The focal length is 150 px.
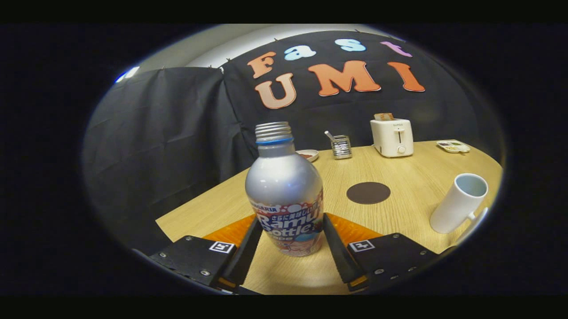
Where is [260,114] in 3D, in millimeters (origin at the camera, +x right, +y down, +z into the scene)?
(-237, -516, 1183)

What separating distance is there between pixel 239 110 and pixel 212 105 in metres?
0.287

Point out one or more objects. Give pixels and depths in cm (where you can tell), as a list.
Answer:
- flat tray (453, 145)
- wooden table (412, 173)
- silver aluminium bottle (284, 186): 10.0 cm
- white toaster (392, 138): 42.2 cm
- white cup (459, 201)
- small dish (307, 154)

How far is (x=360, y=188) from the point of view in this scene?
334 mm

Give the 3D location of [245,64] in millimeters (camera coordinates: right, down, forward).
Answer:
(-399, -1103, 1003)

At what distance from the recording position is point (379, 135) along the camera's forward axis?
0.486 metres

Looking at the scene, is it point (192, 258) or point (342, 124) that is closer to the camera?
point (192, 258)

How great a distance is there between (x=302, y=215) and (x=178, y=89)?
1.349 metres

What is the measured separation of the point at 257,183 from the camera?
0.106 meters

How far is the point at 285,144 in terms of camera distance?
0.351 ft

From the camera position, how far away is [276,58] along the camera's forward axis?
0.841m

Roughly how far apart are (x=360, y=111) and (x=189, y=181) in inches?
51.22

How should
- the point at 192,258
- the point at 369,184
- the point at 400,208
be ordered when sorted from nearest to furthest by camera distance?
the point at 192,258 → the point at 400,208 → the point at 369,184

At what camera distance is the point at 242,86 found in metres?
1.146

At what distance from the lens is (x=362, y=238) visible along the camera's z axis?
8.6cm

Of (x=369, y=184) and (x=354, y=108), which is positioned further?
(x=354, y=108)

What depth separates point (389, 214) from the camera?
8.11 inches

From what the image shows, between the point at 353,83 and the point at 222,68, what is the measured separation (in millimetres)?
1342
